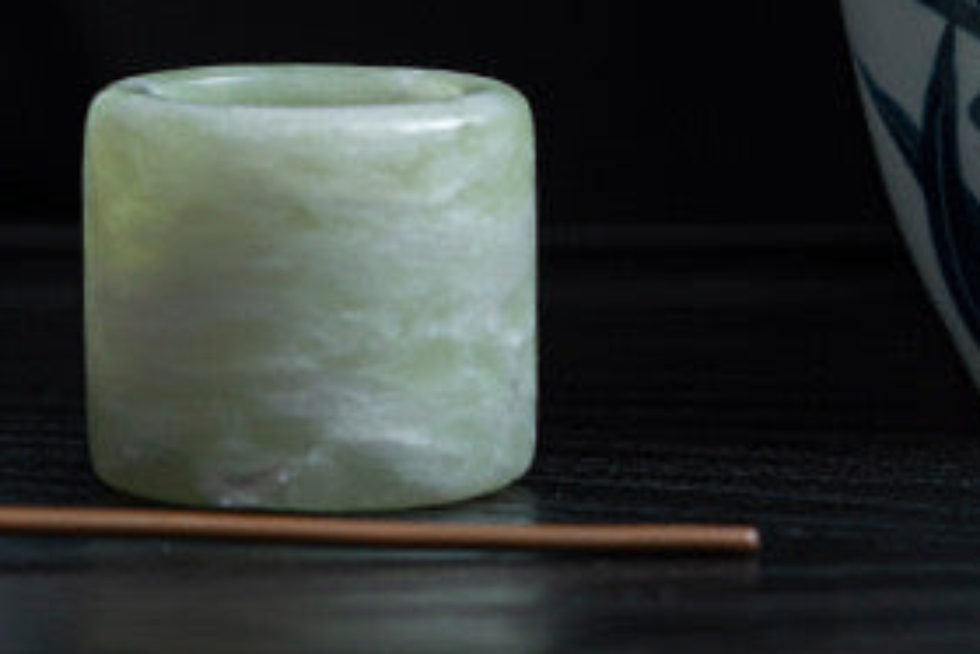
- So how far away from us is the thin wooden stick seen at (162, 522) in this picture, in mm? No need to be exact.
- Maybe 504 mm.
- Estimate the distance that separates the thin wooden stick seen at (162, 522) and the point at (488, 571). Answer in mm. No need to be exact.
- It's about 29 mm.
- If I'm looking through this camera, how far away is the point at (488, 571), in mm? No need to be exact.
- I'd estimate 497 mm.
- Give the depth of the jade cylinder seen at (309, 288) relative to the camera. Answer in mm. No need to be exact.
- Its depth is about 512 mm.
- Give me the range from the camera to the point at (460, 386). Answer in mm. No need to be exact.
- The point at (460, 386) sits about 518 mm away.
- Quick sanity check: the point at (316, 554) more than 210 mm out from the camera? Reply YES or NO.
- YES
